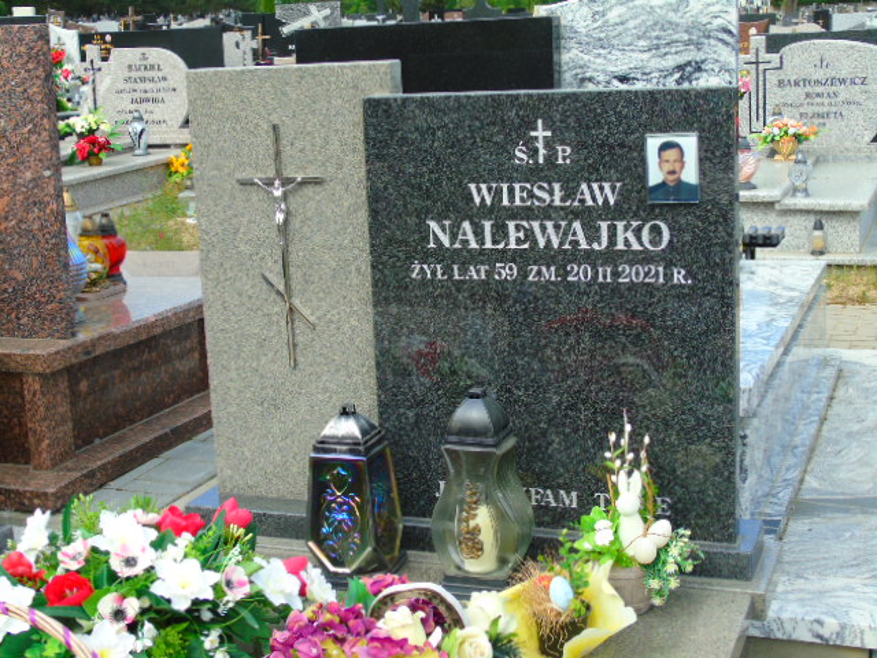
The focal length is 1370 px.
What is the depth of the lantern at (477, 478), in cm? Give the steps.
Opposite edges: (480, 387), (480, 590)
Real span ~ 34.5 cm
Apparent span = 590 - 387 = 203 px
Distance = focal length * real span / apparent span = 1370 * 34.5 / 203 = 232.8 cm
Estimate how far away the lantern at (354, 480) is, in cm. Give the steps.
Opposite edges: (353, 404), (352, 575)
Real span ~ 30.0 cm
Apparent span = sqrt((353 - 352)**2 + (575 - 404)**2) = 171 px
Distance = focal length * real span / apparent span = 1370 * 30.0 / 171 = 240.4 cm
